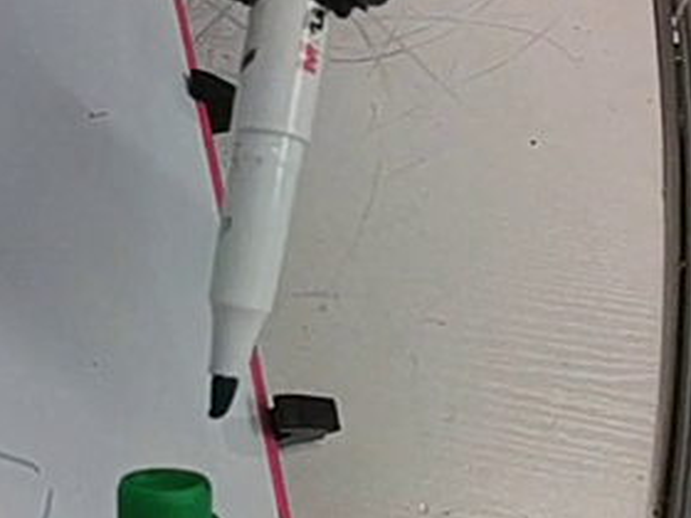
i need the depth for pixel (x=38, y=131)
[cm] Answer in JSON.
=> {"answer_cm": 25.9}
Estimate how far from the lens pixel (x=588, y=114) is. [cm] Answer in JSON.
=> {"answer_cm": 41.0}
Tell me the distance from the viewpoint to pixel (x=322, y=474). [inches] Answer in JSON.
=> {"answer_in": 12.7}
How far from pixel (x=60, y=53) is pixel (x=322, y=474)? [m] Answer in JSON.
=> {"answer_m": 0.190}
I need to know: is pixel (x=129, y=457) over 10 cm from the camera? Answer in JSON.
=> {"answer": true}
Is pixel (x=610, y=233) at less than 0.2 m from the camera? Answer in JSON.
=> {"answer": false}
